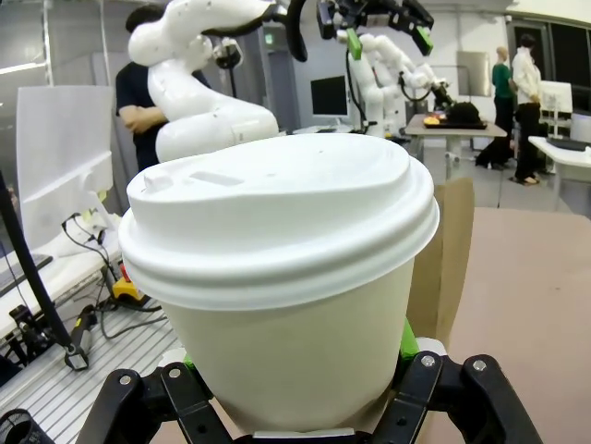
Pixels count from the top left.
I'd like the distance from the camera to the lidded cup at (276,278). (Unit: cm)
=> 6.3 centimetres.
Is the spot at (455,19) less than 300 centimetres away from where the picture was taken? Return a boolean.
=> False
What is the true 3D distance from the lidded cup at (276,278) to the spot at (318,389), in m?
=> 0.042 metres.
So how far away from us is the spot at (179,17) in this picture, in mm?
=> 622 millimetres.
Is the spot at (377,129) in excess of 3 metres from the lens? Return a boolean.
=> False
